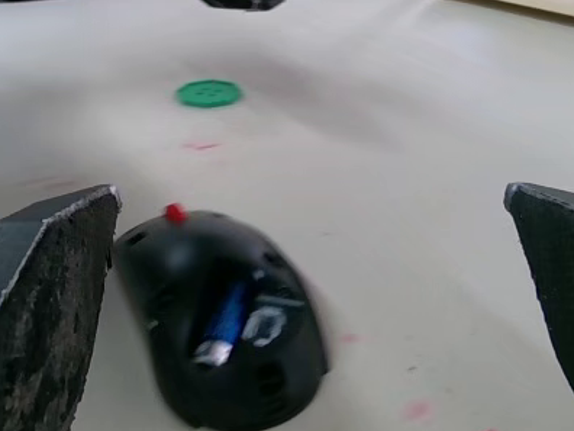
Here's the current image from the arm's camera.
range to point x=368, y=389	20.3 cm
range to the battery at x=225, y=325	19.4 cm
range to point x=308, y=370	19.7 cm
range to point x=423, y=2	75.4 cm
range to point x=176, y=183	31.9 cm
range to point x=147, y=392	19.9 cm
